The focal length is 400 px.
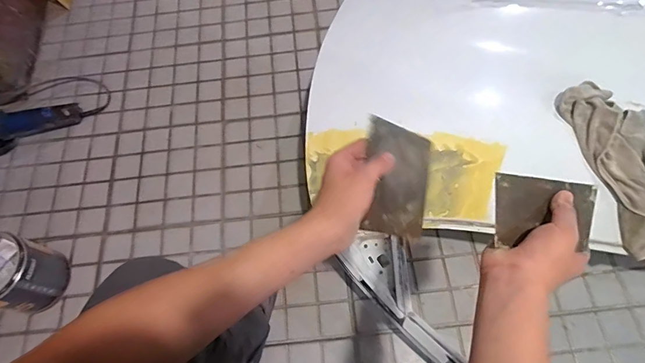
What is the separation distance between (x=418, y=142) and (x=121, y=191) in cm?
97.3

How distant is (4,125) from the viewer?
120.2 cm

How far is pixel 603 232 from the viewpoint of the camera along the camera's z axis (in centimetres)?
83.6

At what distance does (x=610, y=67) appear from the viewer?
1.015 metres

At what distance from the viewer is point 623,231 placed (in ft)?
2.683

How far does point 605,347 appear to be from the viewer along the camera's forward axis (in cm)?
90.9

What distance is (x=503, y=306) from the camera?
0.363 metres

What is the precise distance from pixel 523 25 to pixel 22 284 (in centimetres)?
140.6

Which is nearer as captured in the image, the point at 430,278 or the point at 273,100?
the point at 430,278

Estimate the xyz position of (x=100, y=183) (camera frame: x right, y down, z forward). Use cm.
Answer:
(-64.5, 0.6, 116.9)

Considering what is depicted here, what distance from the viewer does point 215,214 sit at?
109.7 cm

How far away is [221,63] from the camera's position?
1.330m

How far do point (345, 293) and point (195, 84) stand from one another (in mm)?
815

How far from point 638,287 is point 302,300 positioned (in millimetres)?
804

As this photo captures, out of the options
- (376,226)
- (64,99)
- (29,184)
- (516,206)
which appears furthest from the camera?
(64,99)

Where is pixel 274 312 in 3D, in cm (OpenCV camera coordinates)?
(-11.6, 31.7, 97.0)

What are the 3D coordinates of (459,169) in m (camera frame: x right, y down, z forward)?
(0.297, -0.026, 0.873)

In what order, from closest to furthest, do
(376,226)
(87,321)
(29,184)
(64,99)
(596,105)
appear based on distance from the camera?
(87,321)
(376,226)
(596,105)
(29,184)
(64,99)

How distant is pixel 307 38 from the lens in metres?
1.352

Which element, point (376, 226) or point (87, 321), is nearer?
point (87, 321)

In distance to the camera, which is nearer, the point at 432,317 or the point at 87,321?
the point at 87,321

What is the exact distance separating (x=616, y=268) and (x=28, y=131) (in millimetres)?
1674

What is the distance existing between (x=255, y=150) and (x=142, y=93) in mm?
454
